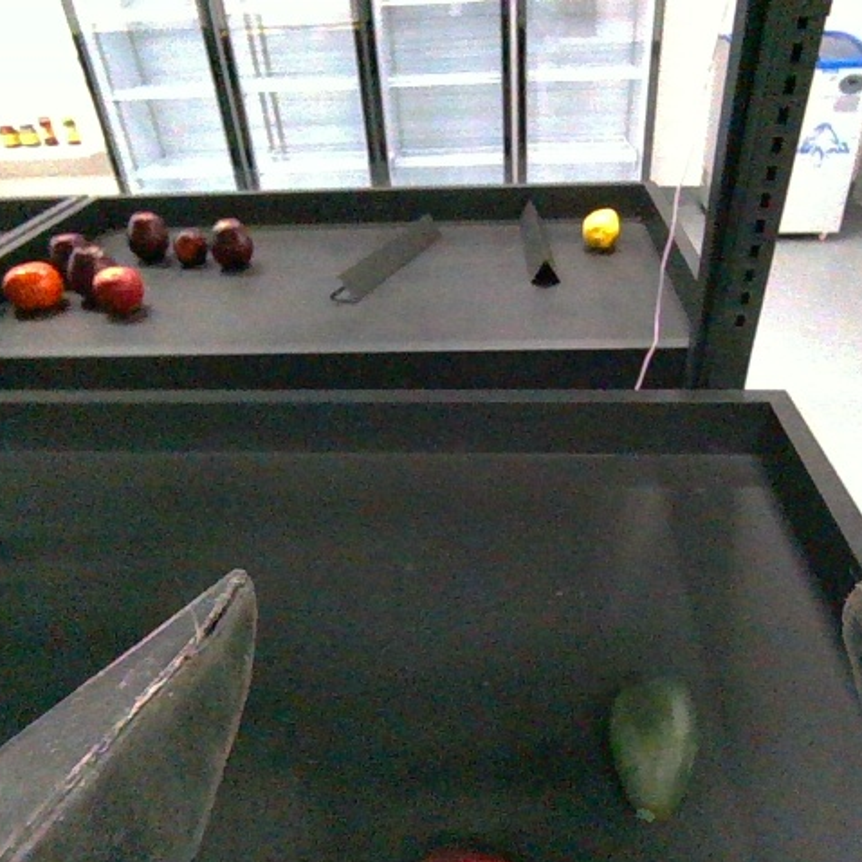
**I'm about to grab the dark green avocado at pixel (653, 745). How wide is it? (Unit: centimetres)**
5.7 cm

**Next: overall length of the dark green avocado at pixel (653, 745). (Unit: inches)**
3.4 in

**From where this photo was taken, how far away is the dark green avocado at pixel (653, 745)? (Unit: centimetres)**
46.6 cm

